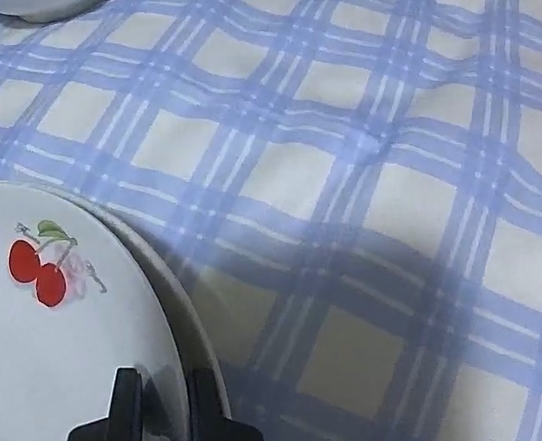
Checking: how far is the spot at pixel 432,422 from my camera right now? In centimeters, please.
14.3
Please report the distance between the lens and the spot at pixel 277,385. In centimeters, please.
14.9
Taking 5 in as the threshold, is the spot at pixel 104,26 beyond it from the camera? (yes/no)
yes
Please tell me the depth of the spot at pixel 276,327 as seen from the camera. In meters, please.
0.159
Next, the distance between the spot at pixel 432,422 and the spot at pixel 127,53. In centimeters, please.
20.2
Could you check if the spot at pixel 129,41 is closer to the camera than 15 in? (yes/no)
yes
